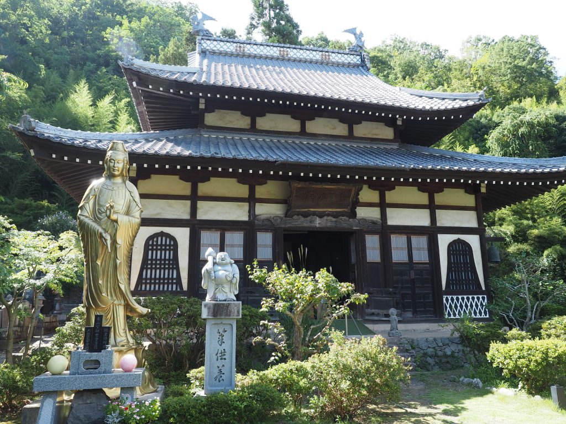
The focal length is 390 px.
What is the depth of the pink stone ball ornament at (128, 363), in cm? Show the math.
Edges: (128, 353), (128, 372)
True size ≈ 24.6 cm
Apparent size = 372 - 353 = 19 px
Depth = focal length * true size / apparent size = 390 * 24.6 / 19 = 504.9 cm
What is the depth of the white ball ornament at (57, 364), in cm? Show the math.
Edges: (46, 364), (68, 364)
True size ≈ 27.6 cm
Apparent size = 68 - 46 = 22 px
Depth = focal length * true size / apparent size = 390 * 27.6 / 22 = 489.3 cm
